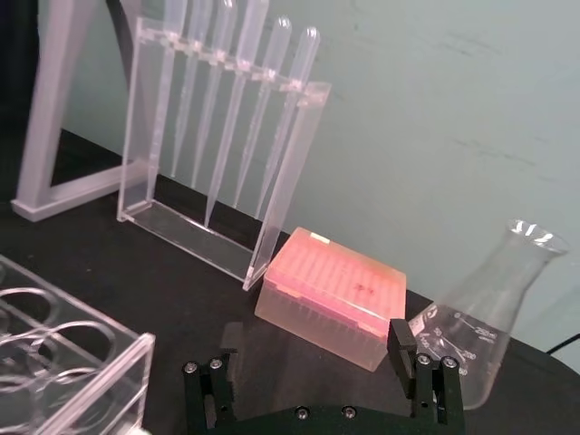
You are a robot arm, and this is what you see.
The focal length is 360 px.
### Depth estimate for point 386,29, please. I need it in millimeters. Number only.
556

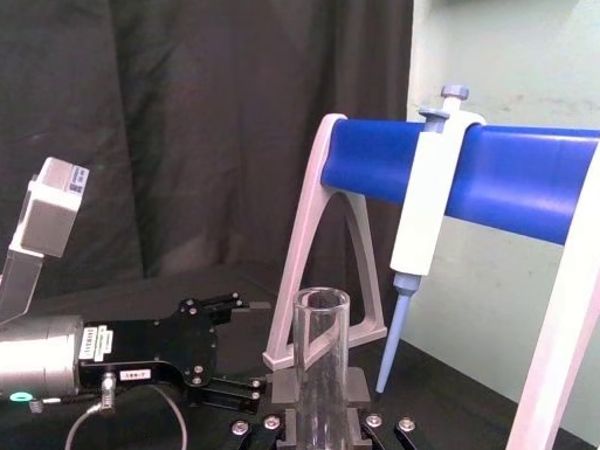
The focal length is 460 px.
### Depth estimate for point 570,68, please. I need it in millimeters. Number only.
653

